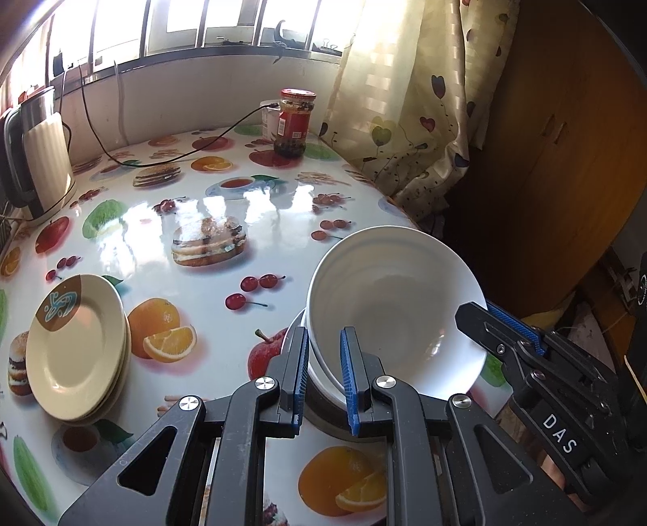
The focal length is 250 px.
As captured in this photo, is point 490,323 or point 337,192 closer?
point 490,323

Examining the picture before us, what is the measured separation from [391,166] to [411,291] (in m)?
0.51

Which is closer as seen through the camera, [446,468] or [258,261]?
[446,468]

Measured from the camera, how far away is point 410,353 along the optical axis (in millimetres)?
160

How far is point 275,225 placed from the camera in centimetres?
31.6

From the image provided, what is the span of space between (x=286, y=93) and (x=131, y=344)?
0.44m

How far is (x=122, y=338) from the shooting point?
0.480ft

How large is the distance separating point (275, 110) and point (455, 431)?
21.31 inches

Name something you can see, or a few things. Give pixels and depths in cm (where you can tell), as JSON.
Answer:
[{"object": "fruit-print tablecloth", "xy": [210, 211], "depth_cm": 31.0}, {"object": "white bowl", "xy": [396, 308], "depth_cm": 16.4}, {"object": "red-lidded jar", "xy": [297, 121], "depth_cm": 39.9}, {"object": "electric kettle", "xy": [37, 150]}, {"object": "curtain", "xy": [404, 101]}]

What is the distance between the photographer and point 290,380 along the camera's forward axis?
81 millimetres

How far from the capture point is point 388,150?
21.46 inches

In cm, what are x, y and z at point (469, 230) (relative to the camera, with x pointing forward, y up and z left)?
(88.9, 17.0, -61.2)

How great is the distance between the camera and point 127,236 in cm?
25.1

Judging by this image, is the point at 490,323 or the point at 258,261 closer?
the point at 490,323

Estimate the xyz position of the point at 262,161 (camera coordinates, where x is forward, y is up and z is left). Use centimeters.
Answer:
(42.5, 20.6, 11.0)

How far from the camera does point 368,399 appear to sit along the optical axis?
74 mm

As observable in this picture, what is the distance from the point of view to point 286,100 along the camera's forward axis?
0.37 meters

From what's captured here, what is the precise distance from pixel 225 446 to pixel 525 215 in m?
1.01
